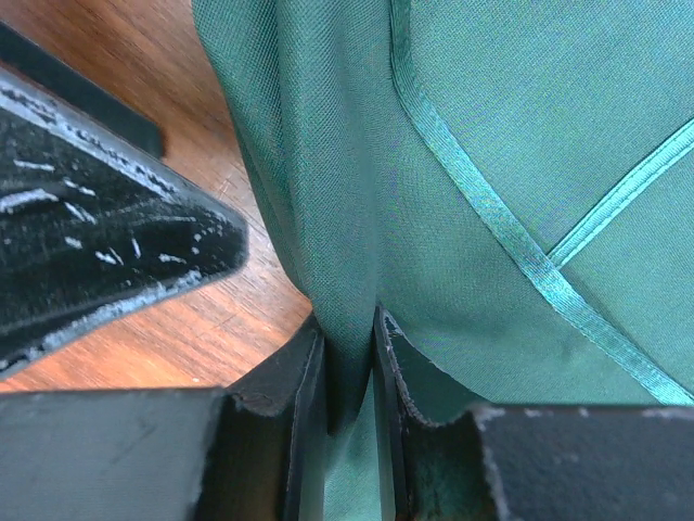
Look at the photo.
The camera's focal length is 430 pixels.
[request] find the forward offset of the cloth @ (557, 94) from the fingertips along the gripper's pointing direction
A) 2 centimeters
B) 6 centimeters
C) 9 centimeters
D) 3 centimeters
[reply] D
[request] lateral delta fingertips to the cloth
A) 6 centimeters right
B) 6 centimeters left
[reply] A
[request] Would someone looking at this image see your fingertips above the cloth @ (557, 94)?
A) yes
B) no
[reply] B
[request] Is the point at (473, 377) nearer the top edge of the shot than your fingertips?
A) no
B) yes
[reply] A
